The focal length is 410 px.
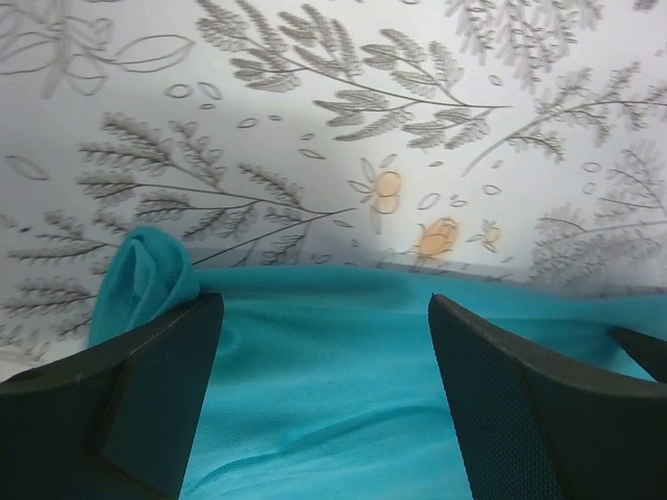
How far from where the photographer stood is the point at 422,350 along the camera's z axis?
0.20 m

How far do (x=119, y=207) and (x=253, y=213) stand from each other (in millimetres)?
42

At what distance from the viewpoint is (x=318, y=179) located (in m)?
0.14

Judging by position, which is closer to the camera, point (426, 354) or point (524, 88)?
point (524, 88)

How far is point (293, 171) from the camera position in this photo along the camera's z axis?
0.14 metres

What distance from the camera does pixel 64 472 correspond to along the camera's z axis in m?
0.07

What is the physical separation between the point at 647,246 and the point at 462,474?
18.7cm

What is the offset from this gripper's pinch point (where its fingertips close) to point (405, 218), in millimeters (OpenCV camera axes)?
(34, -32, 16)

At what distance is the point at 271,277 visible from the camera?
151 mm

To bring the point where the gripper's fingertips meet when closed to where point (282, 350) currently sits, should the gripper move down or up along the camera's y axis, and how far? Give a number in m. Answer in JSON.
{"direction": "down", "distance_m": 0.022}

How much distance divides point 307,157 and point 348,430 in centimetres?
14.5

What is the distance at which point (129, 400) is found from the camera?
83 millimetres

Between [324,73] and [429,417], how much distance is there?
192 mm

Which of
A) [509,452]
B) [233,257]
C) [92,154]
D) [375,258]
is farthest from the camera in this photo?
[375,258]

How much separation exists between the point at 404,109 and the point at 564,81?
70 mm

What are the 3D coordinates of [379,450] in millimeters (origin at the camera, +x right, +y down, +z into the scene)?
(31, 111, 230)

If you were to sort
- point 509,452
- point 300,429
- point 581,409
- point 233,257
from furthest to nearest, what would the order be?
point 300,429
point 233,257
point 509,452
point 581,409

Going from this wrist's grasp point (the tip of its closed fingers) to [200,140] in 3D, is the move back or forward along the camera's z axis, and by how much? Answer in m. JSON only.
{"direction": "back", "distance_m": 0.025}

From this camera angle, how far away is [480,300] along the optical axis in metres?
0.20

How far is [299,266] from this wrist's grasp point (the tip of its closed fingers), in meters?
0.02

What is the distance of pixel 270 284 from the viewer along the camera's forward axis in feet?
0.50

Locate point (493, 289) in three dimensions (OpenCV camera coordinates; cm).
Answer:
(8.1, 1.7, 19.7)

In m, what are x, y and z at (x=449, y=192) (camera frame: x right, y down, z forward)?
(0.050, -0.025, 0.166)

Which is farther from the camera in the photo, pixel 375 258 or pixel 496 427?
pixel 375 258

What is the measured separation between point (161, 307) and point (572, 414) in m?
0.11

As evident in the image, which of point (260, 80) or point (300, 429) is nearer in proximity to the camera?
point (260, 80)

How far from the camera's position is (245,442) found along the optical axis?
0.19 meters
